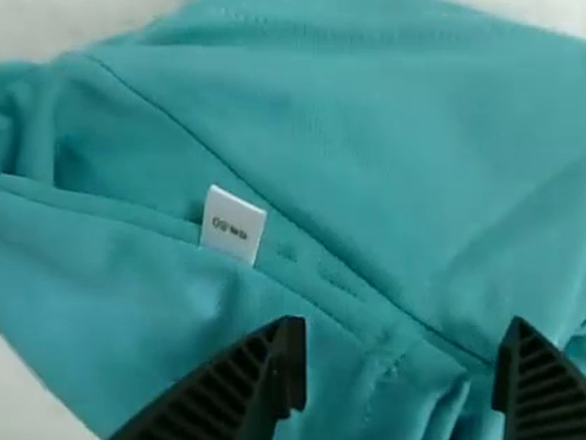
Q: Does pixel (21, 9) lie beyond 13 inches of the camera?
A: No
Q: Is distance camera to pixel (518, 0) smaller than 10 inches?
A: Yes
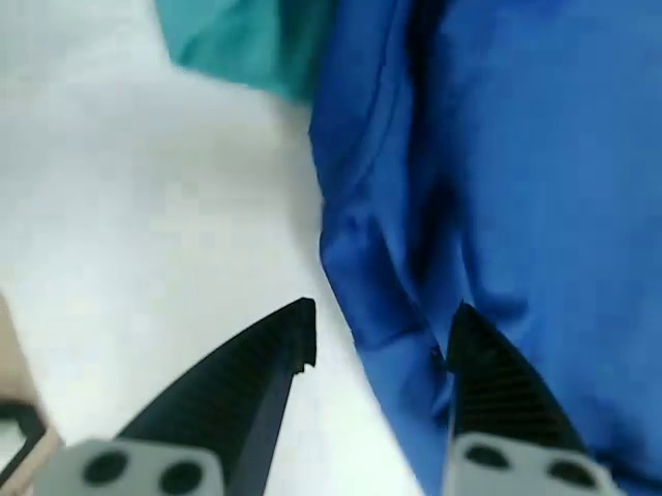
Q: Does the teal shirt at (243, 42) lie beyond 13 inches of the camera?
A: No
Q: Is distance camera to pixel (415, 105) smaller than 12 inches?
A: Yes
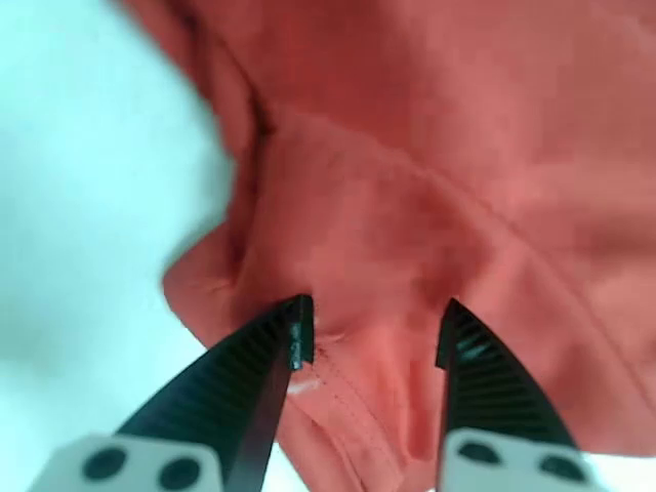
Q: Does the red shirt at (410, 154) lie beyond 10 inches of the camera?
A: No
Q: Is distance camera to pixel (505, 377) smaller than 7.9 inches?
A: Yes
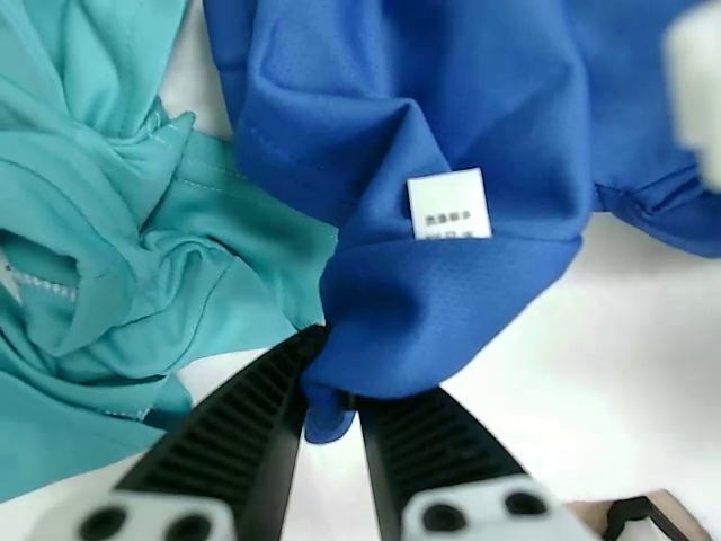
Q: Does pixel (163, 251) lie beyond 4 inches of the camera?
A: Yes
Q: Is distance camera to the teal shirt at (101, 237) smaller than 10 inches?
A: Yes
